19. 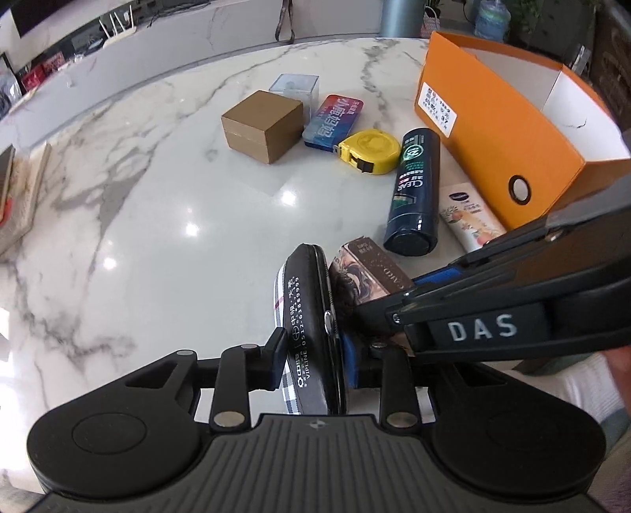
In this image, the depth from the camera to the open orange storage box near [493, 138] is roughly twenty centimetres.
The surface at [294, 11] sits one hundred twelve centimetres from the camera.
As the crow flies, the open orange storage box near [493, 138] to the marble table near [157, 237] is thirty centimetres.
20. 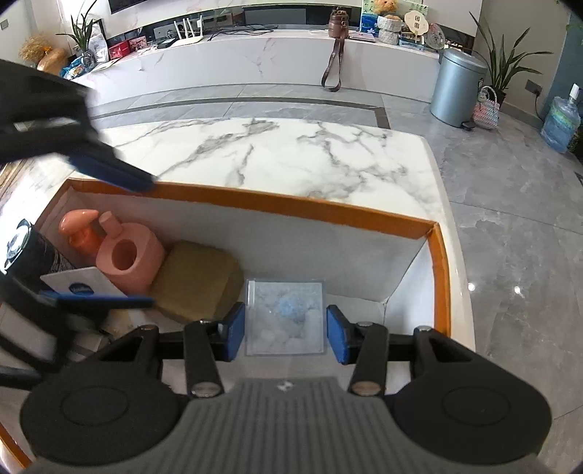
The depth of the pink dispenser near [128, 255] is nineteen centimetres.
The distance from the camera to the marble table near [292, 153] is thirty-four centimetres.
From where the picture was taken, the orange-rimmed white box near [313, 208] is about sixteen centimetres away.
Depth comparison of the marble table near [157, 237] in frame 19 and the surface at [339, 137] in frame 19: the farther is the surface at [339, 137] in frame 19.
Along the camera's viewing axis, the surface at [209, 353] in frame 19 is eighteen centimetres out.
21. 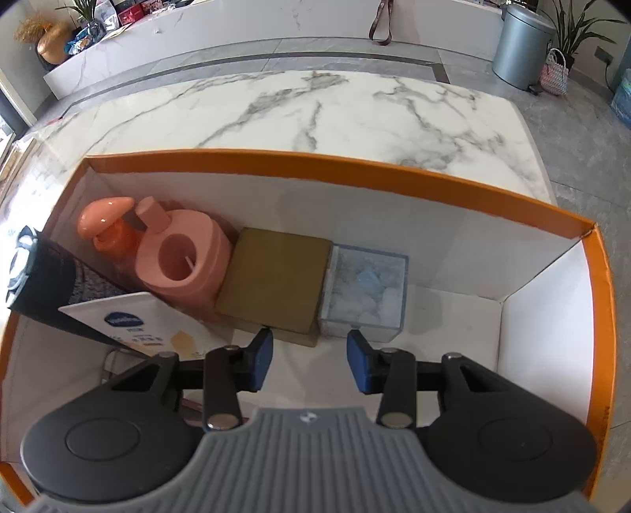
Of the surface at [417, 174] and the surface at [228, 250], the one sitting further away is the surface at [228, 250].
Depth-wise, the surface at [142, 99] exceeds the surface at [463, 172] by nine centimetres.
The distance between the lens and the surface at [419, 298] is nineteen centimetres.
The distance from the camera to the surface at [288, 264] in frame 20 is twenty-one centimetres.
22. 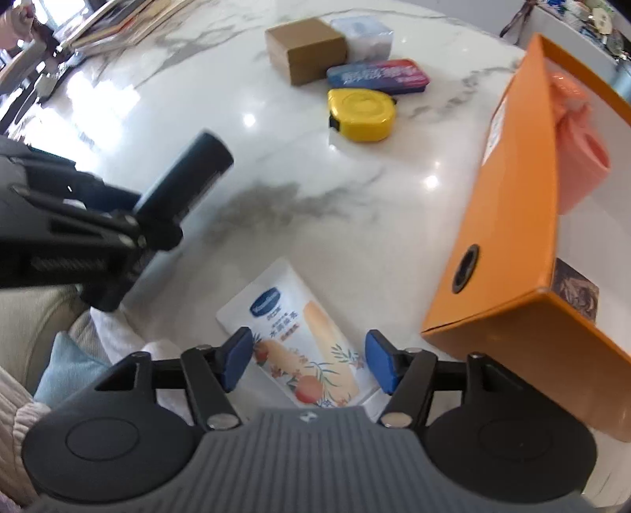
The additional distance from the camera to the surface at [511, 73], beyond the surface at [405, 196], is four centimetres.
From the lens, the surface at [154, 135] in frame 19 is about twenty-nine centimetres away.
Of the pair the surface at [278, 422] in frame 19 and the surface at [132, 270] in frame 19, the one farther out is the surface at [132, 270] in frame 19.
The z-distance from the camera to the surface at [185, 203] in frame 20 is seventeen centimetres.
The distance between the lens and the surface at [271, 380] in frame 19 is ten centimetres.
